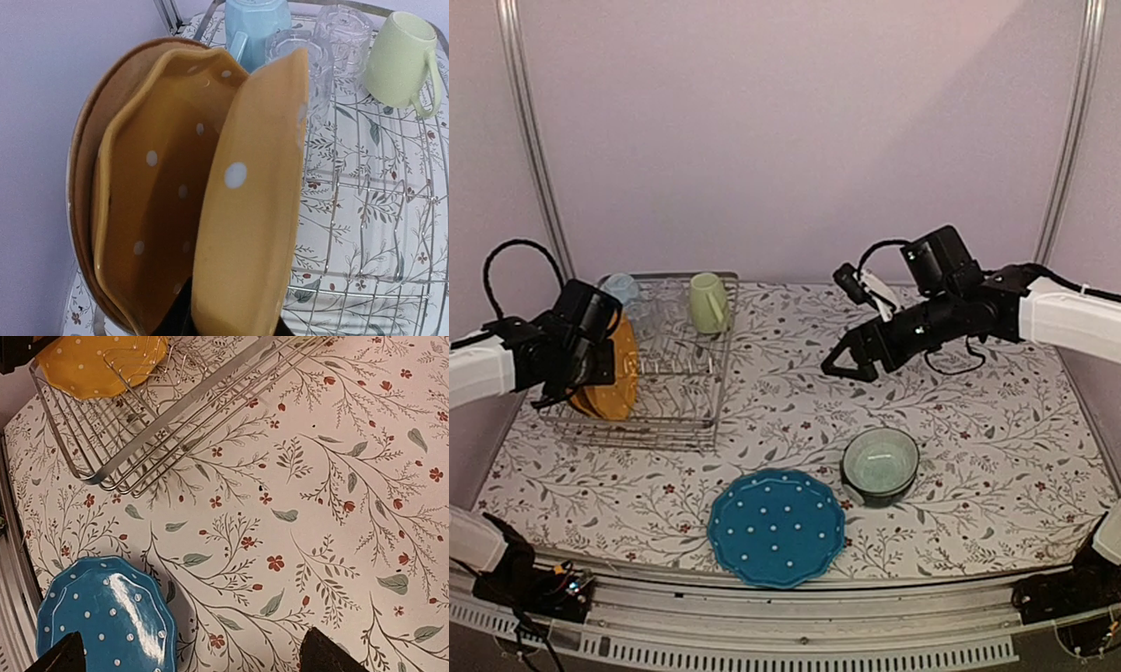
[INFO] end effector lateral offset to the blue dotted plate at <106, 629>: 9.0 centimetres left.
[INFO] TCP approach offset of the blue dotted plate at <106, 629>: 15.1 centimetres.
